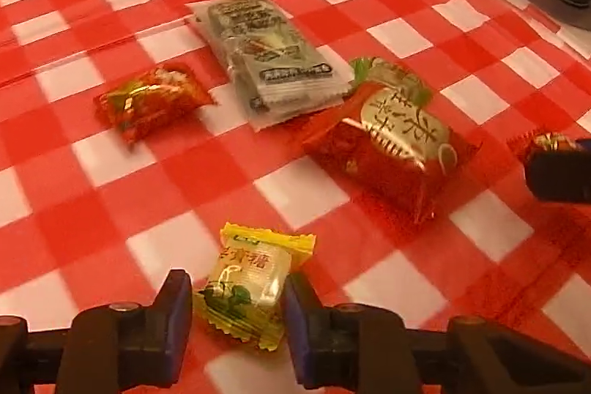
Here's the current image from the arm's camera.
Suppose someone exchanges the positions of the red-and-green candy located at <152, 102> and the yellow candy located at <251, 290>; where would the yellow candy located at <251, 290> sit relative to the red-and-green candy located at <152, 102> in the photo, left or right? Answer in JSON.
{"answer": "left"}
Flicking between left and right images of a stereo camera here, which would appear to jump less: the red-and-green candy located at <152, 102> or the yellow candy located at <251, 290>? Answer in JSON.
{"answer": "the red-and-green candy"}
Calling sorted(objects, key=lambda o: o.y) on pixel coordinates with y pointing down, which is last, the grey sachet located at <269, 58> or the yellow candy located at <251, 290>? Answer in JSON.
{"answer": "the yellow candy"}
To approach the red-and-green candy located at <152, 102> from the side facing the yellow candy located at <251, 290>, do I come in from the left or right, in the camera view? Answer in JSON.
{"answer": "right"}
